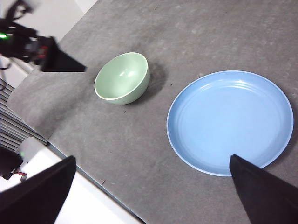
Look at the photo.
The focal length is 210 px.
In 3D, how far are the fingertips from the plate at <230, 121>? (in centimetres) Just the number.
28.1
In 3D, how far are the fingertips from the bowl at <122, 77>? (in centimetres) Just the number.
43.7
